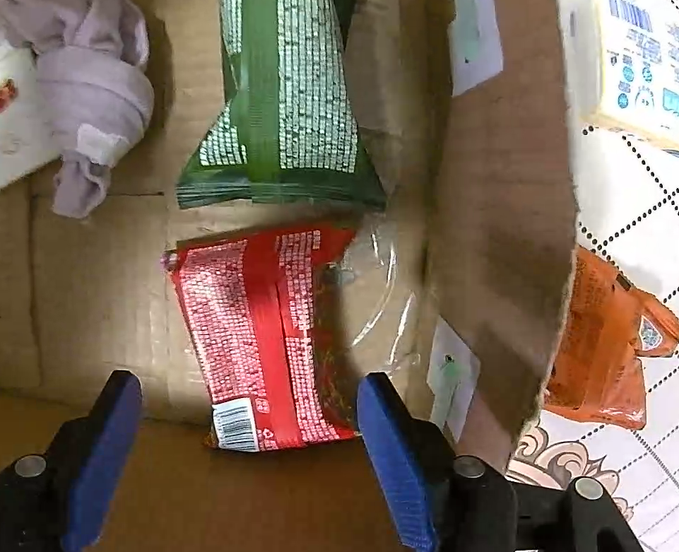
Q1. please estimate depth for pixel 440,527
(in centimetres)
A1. 6.8 cm

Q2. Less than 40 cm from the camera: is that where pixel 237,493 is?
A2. yes

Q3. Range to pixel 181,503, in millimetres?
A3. 158 mm

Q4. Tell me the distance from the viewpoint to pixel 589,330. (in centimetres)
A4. 18.9 cm

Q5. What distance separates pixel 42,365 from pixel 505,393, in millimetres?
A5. 227 mm

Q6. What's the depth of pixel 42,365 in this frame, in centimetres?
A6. 19.7 cm

